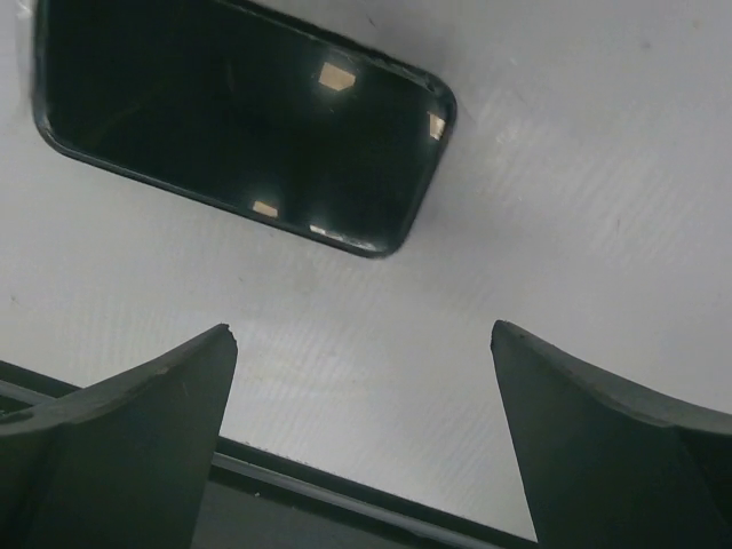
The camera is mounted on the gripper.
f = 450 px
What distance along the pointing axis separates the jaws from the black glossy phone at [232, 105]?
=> 7.3 cm
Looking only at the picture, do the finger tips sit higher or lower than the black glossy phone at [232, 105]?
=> lower
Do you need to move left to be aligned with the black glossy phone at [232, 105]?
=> yes
